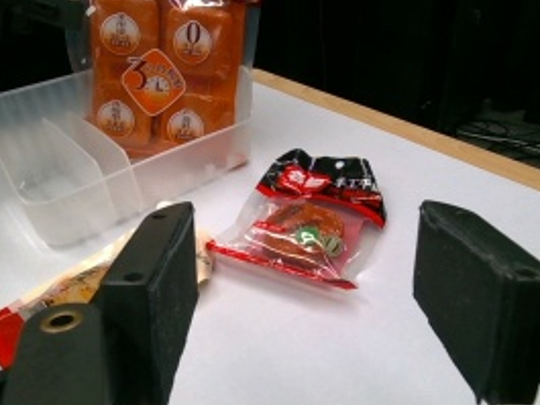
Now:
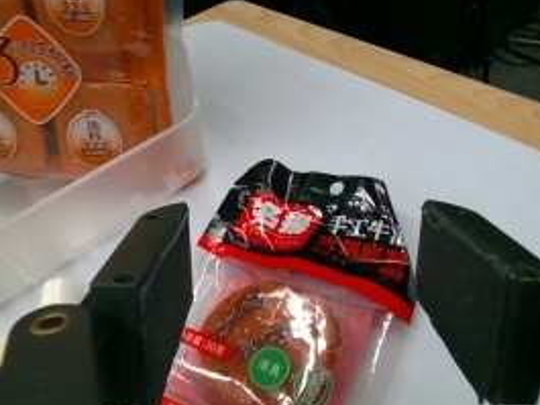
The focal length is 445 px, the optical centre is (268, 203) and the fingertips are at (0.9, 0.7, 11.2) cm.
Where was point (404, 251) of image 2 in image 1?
[379, 194]
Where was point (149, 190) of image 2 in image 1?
[216, 163]
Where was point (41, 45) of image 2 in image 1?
[164, 67]
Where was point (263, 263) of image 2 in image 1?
[298, 198]
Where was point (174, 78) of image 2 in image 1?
[240, 96]
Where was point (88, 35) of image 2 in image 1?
[196, 64]
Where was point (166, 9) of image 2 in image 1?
[243, 55]
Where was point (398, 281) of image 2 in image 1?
[377, 207]
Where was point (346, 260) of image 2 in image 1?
[346, 197]
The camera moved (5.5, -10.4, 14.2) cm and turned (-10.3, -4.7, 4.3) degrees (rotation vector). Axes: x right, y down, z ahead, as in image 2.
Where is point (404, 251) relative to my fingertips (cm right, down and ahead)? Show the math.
Match in image 1: (379, 194)
Lens distortion: small
With the camera's turn undone = (379, 194) rotated by (10.3, 4.7, -4.3) degrees = (418, 101)
Shift in y = 101 - 251 = -150 px
Pixels from centre = 101 - 203 = -102 px
Depth = (focal length × move down - pixels from centre × move ahead) / shift = (445 × (-10.4) - (-102) × 14.2) / (-150) = (-4628 - (-1448.4)) / (-150) = -3179.6 / (-150) = 21.2 cm
Right of the camera = (x - centre x) × depth / focal length = (404 - 268) × 21.2 / 445 = 6.5 cm
Down from the camera = (y - centre y) × depth / focal length = (251 - 203) × 21.2 / 445 = 2.3 cm
From the fingertips = (right, down, depth) - fingertips = (6.5, 2.3, 21.2) - (0.9, 0.7, 11.2) = (5.6, 1.6, 10.0) cm
Between the fingers? no
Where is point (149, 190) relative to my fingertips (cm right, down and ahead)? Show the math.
Match in image 1: (216, 163)
Lens distortion: small
With the camera's turn undone = (216, 163) rotated by (10.3, 4.7, -4.3) degrees = (246, 84)
Shift in y = 84 - 190 = -106 px
Pixels from centre = 84 - 203 = -119 px
Depth = (focal length × move down - pixels from centre × move ahead) / shift = (445 × (-10.4) - (-119) × 14.2) / (-106) = (-4628 - (-1689.8)) / (-106) = -2938.2 / (-106) = 27.7 cm
Right of the camera = (x - centre x) × depth / focal length = (149 - 268) × 27.7 / 445 = -7.4 cm
Down from the camera = (y - centre y) × depth / focal length = (190 - 203) × 27.7 / 445 = -0.8 cm
From the fingertips = (right, down, depth) - fingertips = (-7.4, -0.8, 27.7) - (0.9, 0.7, 11.2) = (-8.3, -1.5, 16.5) cm
Between the fingers? no
